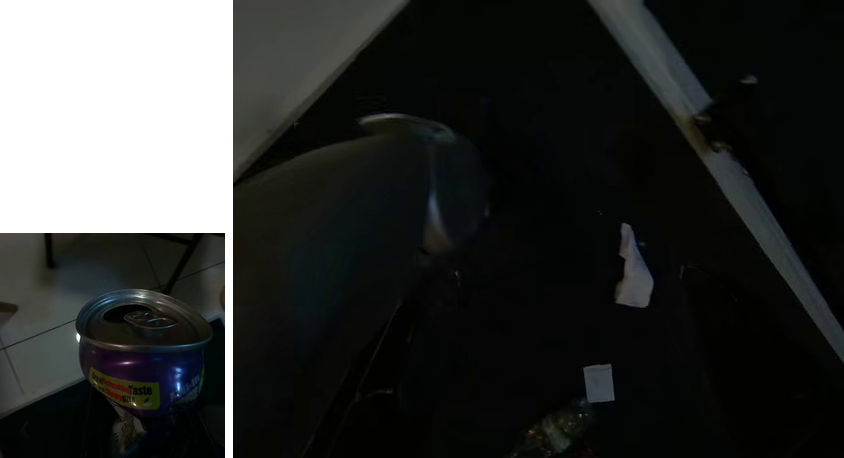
How far away does point (60, 379) sit from the point where this was shot? (in inches) Reply in plain English. -> As far as I can tell, point (60, 379) is 25 inches from the camera.
please estimate depth for the white floor tiles seen at (31, 350)
(in inches) Reply in plain English. -> In this image, the depth of the white floor tiles seen at (31, 350) is roughly 25 inches.
What's the camera's distance to point (48, 319)? (in inches) Reply in plain English. -> From the lens, point (48, 319) is about 25 inches away.
